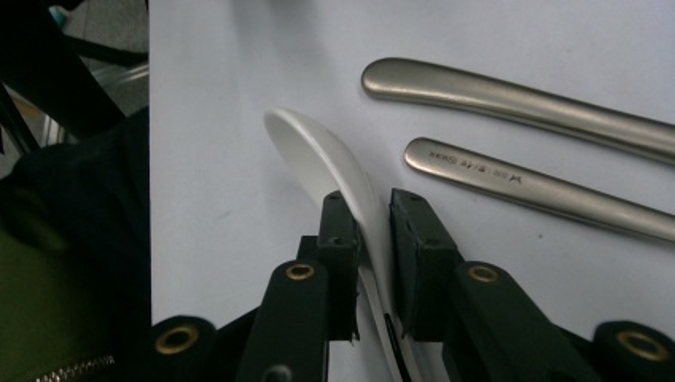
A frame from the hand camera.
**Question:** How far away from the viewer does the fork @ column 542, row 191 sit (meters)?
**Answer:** 0.107

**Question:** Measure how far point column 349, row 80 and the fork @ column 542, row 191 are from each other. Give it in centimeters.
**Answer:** 8.2

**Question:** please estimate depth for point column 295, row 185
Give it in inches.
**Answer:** 4.4

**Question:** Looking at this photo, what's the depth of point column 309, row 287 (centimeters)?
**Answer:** 6.2

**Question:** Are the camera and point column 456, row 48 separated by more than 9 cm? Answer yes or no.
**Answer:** Yes

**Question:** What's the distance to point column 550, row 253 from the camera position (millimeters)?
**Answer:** 102

